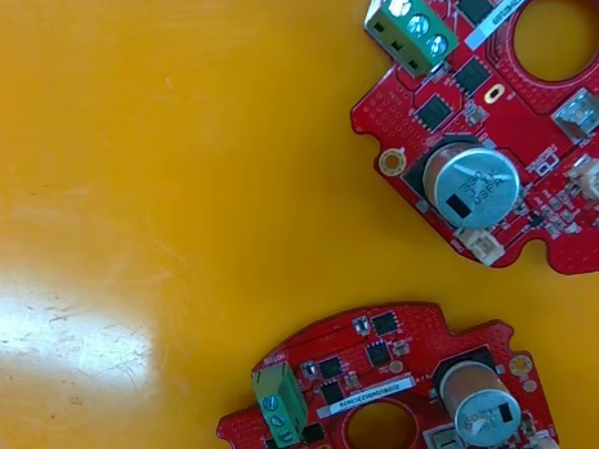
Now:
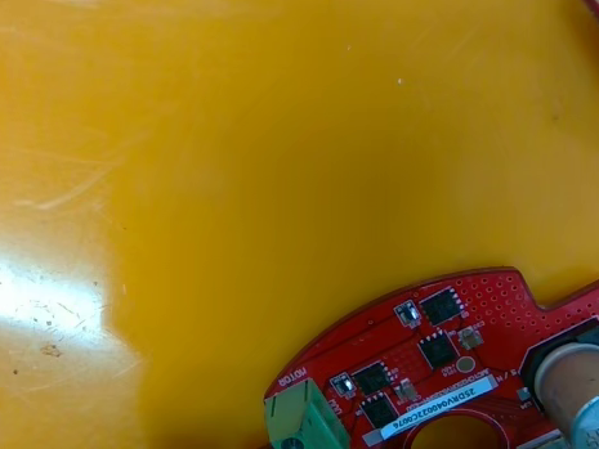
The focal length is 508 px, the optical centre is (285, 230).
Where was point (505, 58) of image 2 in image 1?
[346, 199]
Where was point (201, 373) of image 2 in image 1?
[178, 409]
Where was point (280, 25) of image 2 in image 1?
[202, 192]
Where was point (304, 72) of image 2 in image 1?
[221, 218]
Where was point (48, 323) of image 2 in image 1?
[72, 382]
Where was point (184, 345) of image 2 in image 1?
[165, 391]
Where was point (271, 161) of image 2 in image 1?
[207, 271]
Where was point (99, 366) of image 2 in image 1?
[109, 408]
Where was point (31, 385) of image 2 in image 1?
[63, 425]
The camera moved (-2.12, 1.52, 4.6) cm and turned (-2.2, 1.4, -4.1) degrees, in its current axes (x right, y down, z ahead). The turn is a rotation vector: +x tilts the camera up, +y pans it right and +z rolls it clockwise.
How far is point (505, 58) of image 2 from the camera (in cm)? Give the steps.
In image 1: (346, 199)
Lens distortion: small
Corrected for the turn = (346, 199) rotated by (2.2, -1.4, 4.1) degrees = (336, 183)
Disparity in x = 336 - 505 = -169 px
Pixels from centre = 336 - 285 = 51 px
Depth = (focal length × move right - pixels from centre × move ahead) / disparity = (508 × (-2.12) - 51 × 4.6) / (-169) = (-1076.96 - 234.6) / (-169) = -1311.56 / (-169) = 7.8 cm
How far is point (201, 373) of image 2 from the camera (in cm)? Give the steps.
In image 1: (178, 409)
Lens distortion: small
Corrected for the turn = (178, 409) rotated by (2.2, -1.4, 4.1) degrees = (155, 380)
Disparity in x = 155 - 201 = -46 px
Pixels from centre = 155 - 285 = -130 px
Depth = (focal length × move right - pixels from centre × move ahead) / disparity = (508 × (-2.12) - (-130) × 4.6) / (-46) = (-1076.96 - (-598)) / (-46) = -478.96 / (-46) = 10.4 cm
